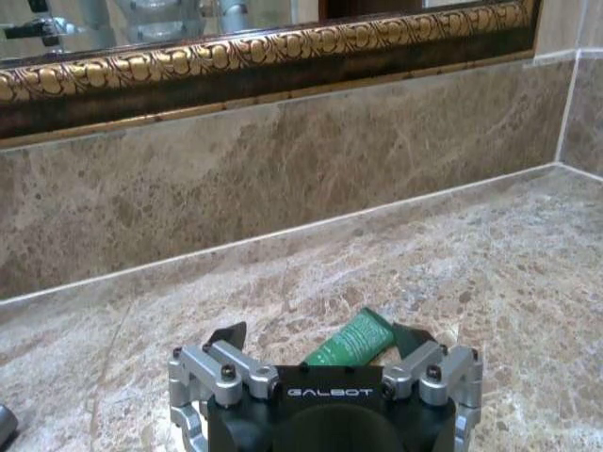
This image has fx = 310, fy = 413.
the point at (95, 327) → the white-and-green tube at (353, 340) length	0.250 m.
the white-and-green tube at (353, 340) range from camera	0.231 m.
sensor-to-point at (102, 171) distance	0.331 m.
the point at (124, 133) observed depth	0.326 m.
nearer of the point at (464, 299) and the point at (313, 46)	The point at (464, 299).
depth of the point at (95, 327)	0.299 m.
